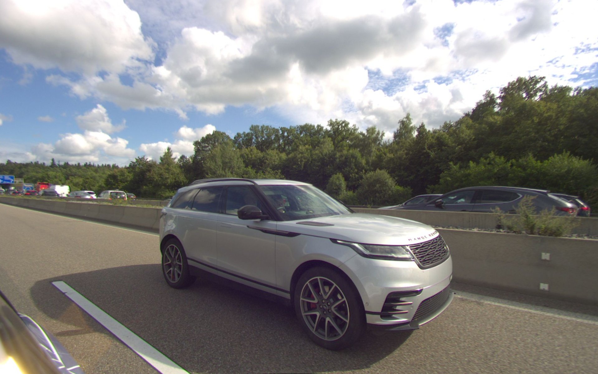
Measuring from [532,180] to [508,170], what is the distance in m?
2.00

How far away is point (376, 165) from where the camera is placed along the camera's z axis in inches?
2044

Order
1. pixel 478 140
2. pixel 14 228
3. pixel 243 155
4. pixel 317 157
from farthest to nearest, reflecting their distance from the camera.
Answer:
1. pixel 243 155
2. pixel 317 157
3. pixel 478 140
4. pixel 14 228

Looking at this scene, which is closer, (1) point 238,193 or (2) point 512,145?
(1) point 238,193

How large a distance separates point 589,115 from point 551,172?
13.8m

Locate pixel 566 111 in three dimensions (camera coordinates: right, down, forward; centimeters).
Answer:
(2931, -776, 3347)

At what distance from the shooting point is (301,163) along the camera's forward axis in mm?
62260

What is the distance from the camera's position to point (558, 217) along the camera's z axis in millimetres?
4807

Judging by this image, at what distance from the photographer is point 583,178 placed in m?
26.0

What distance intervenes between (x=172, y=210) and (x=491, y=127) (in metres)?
47.7

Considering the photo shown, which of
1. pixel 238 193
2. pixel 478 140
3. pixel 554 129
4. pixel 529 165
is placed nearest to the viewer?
pixel 238 193

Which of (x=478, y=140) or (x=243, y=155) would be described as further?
(x=243, y=155)

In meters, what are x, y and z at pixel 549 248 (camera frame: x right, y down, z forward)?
(3.63, 0.87, 4.42)

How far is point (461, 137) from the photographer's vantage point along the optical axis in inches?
1597

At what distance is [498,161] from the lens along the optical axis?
36.0 metres

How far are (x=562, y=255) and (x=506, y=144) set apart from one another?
37.7 meters

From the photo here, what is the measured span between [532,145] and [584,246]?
3611cm

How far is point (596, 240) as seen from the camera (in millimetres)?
4132

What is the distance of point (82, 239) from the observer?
32.6 feet

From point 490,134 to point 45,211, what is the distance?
48771 millimetres

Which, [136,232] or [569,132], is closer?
[136,232]

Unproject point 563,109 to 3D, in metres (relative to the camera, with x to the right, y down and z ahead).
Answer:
(28.87, -7.97, 33.35)

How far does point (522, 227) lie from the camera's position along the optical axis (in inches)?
192
